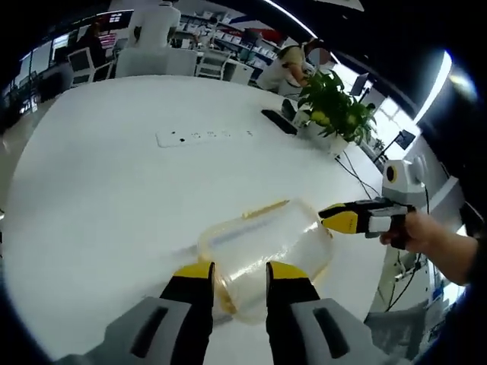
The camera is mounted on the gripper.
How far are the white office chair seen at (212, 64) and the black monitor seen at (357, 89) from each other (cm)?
About 239.6 centimetres
